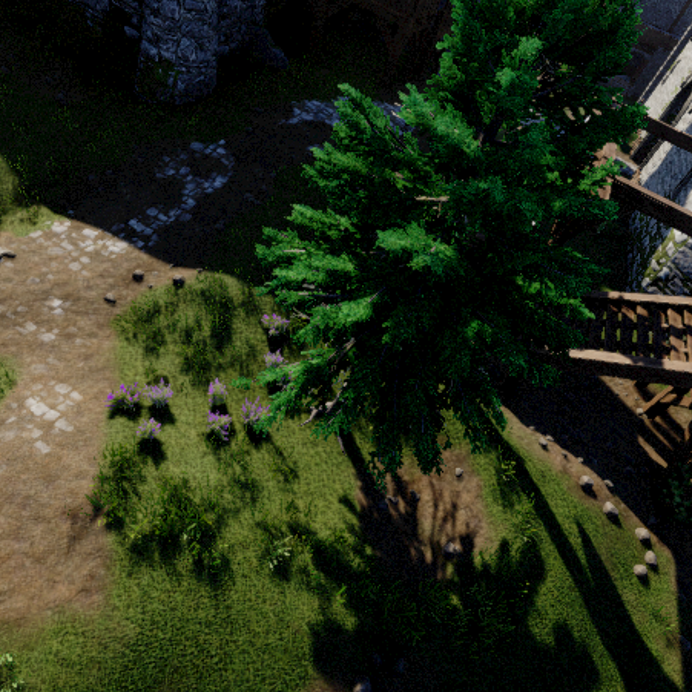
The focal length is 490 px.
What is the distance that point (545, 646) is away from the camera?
1012cm

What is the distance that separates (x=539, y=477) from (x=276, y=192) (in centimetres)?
1100

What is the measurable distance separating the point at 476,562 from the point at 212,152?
1419 cm

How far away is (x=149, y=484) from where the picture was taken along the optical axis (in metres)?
9.93

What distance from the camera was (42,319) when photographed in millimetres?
12330

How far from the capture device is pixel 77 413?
35.1 feet

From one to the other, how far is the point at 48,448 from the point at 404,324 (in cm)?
785

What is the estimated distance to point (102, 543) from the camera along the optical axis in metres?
9.01

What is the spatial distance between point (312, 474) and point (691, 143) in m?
12.8

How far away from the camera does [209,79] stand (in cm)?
1718

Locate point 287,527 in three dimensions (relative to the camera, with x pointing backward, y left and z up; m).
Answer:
(-10.21, 1.12, -3.49)

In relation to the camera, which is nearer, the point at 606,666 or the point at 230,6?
the point at 606,666

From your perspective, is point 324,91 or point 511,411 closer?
point 511,411

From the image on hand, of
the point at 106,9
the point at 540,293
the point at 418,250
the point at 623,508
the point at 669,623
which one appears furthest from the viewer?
the point at 106,9

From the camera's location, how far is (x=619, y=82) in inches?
1820

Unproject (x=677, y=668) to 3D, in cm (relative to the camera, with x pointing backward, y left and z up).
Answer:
(-1059, -678, -648)

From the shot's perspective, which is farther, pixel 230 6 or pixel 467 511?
pixel 230 6

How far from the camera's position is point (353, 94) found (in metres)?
6.00

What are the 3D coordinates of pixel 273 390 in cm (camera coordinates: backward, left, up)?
(-1234, 174, -102)

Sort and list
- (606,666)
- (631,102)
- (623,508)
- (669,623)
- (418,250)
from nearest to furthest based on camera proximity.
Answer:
(418,250) < (606,666) < (669,623) < (623,508) < (631,102)

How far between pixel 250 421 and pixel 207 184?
27.1ft

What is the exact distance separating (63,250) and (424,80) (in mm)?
19633

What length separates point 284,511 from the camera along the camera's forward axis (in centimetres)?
1041
